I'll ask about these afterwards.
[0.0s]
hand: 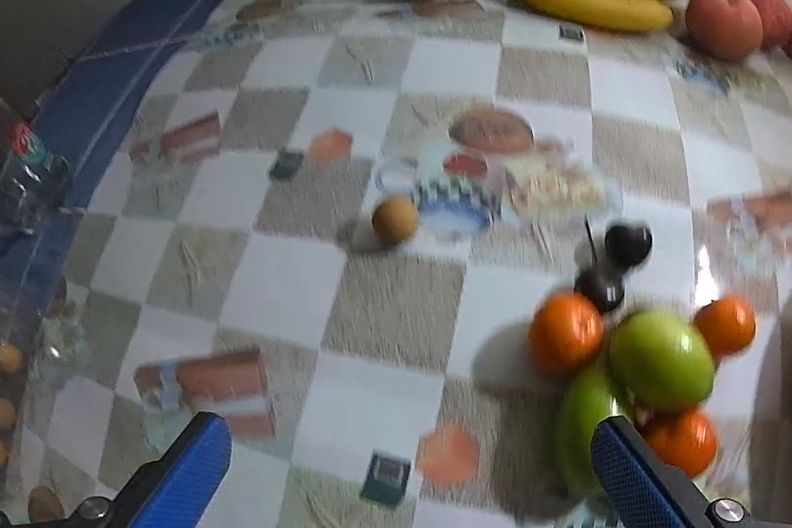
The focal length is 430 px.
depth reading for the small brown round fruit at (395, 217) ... 0.225 m
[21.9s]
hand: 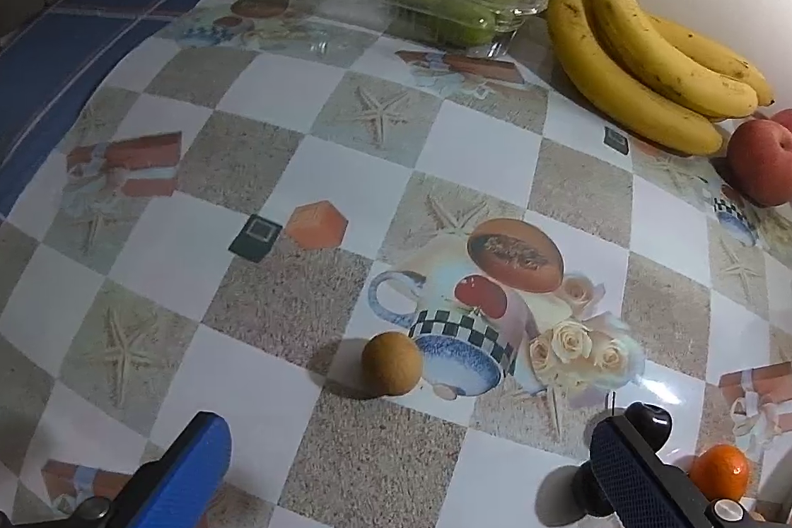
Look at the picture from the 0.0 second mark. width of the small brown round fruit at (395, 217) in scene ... 0.026 m
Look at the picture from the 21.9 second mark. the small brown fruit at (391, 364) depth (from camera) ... 0.174 m
